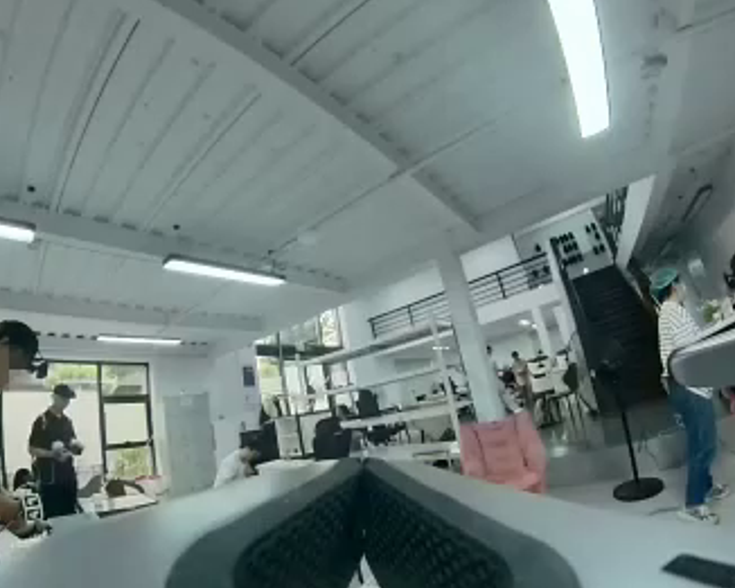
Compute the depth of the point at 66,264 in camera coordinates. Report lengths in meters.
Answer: 2.746 m
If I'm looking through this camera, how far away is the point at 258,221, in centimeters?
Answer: 290.0 cm
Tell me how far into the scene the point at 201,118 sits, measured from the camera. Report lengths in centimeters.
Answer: 172.9 cm
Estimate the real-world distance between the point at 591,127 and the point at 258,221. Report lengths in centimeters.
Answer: 263.0 cm
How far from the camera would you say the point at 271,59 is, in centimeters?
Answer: 141.3 cm
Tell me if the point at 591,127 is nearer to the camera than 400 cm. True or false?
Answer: True
